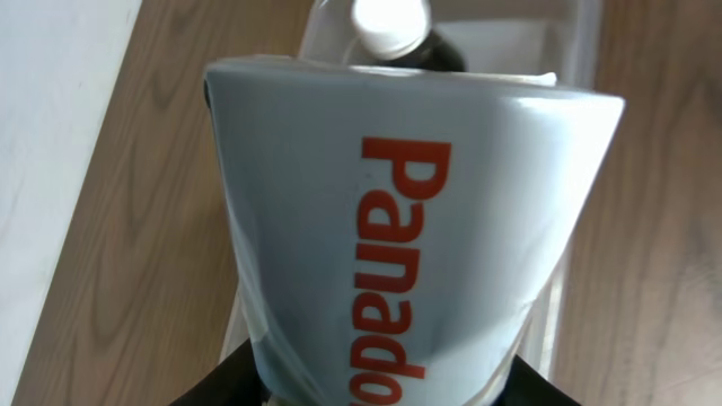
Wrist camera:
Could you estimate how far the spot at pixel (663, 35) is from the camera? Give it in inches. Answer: 8.5 inches
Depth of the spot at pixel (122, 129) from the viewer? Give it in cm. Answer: 40.1 centimetres
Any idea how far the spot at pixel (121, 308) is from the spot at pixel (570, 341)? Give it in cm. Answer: 37.1 centimetres
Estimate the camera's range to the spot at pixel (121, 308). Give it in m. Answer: 0.341 metres
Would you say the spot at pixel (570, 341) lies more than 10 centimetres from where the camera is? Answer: yes
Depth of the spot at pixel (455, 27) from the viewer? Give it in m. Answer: 0.267 metres
